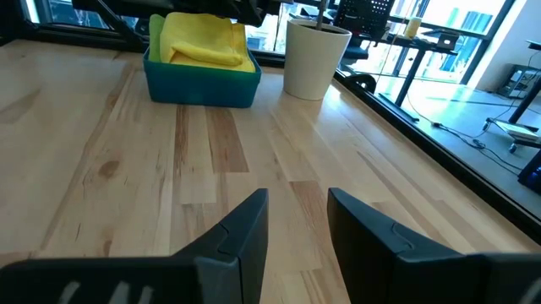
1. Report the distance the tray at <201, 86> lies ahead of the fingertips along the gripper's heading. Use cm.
Roughly 34.7 cm ahead of the tips.
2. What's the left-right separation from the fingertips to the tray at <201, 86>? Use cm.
Something like 12.7 cm to the left.
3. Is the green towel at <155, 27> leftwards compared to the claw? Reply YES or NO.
YES
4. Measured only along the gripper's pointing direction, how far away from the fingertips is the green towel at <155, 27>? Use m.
About 0.367 m, forward only.
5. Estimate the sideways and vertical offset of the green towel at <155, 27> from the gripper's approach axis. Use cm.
You'd move 19.6 cm to the left and 8.9 cm up.
